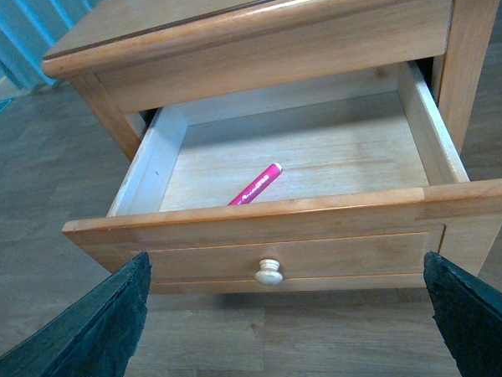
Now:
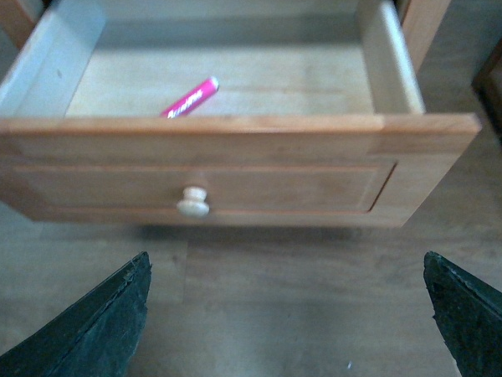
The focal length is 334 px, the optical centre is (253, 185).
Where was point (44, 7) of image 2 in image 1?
[146, 125]
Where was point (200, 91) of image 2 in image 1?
[267, 176]
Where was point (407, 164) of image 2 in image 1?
[456, 226]
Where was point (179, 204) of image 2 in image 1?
[257, 275]
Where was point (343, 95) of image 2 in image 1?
[394, 164]
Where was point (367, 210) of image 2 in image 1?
hidden
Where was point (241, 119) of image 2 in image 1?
[302, 202]
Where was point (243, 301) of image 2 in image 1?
[323, 369]
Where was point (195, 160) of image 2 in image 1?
[268, 237]
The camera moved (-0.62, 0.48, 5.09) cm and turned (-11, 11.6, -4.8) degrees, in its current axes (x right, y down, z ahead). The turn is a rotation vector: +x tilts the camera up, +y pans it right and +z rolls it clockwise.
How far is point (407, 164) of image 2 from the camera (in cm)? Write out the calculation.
In image 1: (456, 226)
Lens distortion: small
Corrected for the turn = (456, 226) rotated by (11, -11.6, 4.8) degrees = (370, 173)
Disparity in x = 370 - 407 = -37 px
Pixels from centre = 370 - 253 = 117 px
Depth = (focal length * move right - pixels from centre * move ahead) / disparity = (334 * (-0.62) - 117 * 5.09) / (-37) = (-207.08 - 595.53) / (-37) = -802.61 / (-37) = 21.7 cm
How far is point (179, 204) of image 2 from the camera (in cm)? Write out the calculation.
In image 1: (257, 275)
Lens distortion: small
Corrected for the turn = (257, 275) rotated by (11, -11.6, 4.8) degrees = (185, 207)
Disparity in x = 185 - 179 = 6 px, too small to triangulate
Depth by eye: about 25.6 cm
